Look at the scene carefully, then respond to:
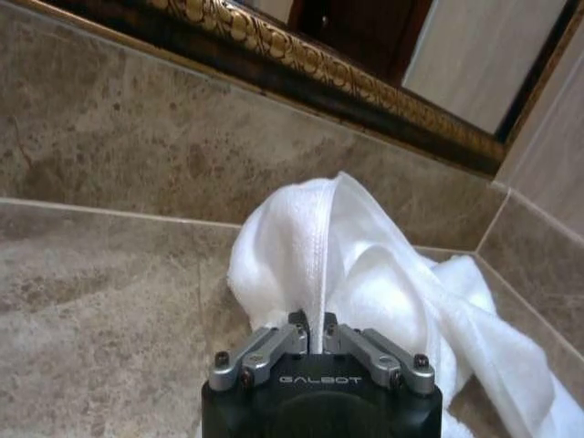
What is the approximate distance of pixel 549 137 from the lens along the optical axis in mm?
508

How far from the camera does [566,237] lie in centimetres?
47.7

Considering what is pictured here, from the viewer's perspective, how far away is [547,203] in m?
0.505

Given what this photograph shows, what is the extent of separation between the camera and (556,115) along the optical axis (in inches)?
19.76

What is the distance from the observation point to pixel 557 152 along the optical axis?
0.502 meters

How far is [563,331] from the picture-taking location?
45.8 centimetres

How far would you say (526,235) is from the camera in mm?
523

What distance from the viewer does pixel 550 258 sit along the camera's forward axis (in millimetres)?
489

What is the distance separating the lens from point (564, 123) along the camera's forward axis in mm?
497

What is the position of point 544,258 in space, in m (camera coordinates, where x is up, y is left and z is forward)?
(-0.046, -0.418, 0.496)
